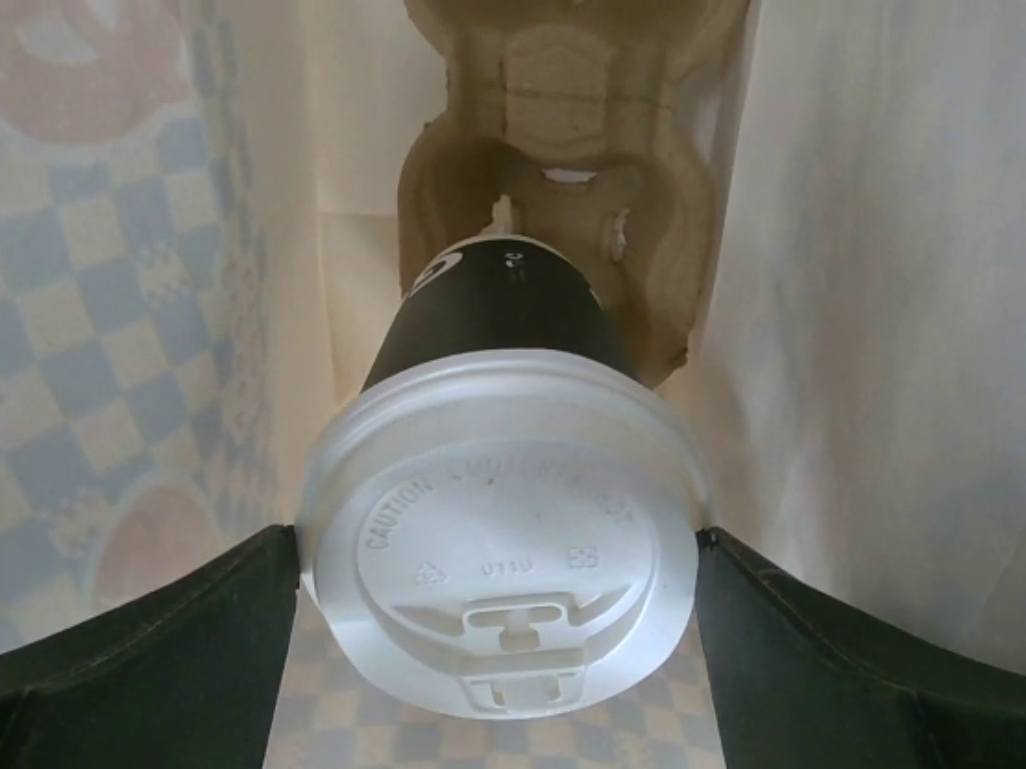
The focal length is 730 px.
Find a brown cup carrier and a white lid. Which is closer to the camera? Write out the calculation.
Brown cup carrier: pixel (555, 134), depth ≈ 22.5 cm
White lid: pixel (507, 503), depth ≈ 12.9 cm
Compare the depths: 12.9 < 22.5
Answer: white lid
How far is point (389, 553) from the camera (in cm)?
13.4
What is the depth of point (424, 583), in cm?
13.8
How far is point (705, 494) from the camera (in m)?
0.141
